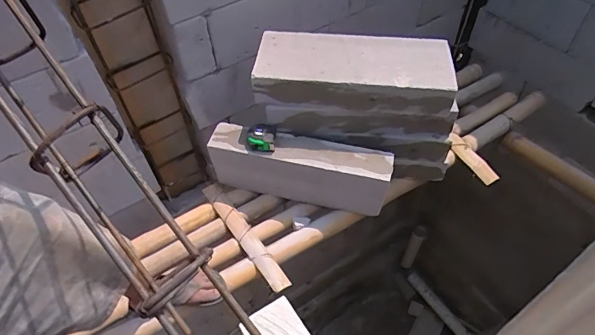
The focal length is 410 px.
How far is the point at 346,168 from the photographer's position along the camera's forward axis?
1.154m

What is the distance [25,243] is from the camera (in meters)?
0.561

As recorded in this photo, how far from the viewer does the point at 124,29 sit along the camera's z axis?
3.800 feet

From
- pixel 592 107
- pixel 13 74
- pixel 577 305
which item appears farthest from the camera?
pixel 592 107

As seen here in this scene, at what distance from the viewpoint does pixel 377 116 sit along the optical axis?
116.6 cm

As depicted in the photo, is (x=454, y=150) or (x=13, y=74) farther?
(x=454, y=150)

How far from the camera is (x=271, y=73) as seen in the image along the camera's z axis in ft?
3.703

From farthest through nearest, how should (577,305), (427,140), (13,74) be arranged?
(427,140), (13,74), (577,305)

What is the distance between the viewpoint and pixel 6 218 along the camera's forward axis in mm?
536

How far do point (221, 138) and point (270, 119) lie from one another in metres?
0.164

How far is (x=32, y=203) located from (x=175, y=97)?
894 millimetres

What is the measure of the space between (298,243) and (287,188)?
0.171 metres

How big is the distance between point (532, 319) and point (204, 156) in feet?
5.226

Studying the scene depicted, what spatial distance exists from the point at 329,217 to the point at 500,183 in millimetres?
1563

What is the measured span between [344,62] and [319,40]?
0.144 m

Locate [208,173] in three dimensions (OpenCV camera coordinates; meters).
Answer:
(-0.380, 0.026, 1.754)

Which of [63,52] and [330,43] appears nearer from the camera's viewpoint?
[63,52]

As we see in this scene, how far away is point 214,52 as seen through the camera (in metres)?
1.305

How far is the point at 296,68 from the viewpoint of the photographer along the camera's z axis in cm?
112.4

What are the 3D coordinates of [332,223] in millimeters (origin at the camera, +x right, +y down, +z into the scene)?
(111, 176, 1303)

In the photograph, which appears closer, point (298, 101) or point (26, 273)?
point (26, 273)

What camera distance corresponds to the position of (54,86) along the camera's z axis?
1088mm

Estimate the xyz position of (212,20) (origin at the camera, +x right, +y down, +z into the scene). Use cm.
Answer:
(-25.7, -44.1, 124.2)
